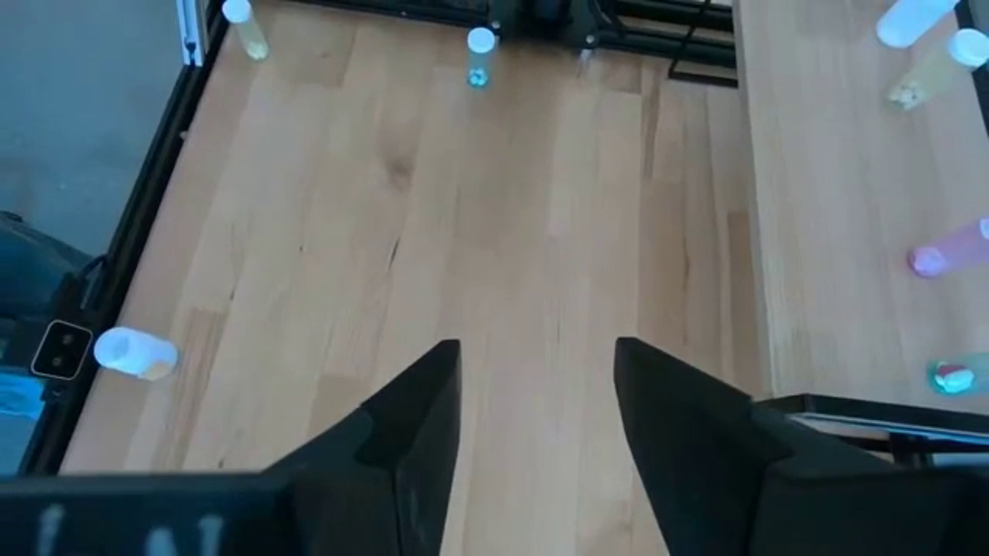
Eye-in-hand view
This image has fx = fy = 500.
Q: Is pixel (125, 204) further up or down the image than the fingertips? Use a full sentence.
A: Pixel (125, 204) is further up in the image.
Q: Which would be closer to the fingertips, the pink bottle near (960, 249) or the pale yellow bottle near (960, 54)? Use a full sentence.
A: Comparing the pink bottle near (960, 249) with the pale yellow bottle near (960, 54), the fingertips are nearer to the pink bottle.
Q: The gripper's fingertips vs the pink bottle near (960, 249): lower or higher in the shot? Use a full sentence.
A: The gripper's fingertips are lower in the shot.
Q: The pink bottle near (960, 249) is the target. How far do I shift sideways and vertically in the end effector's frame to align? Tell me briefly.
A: Shift 29.2 cm to the right and 4.3 cm down.
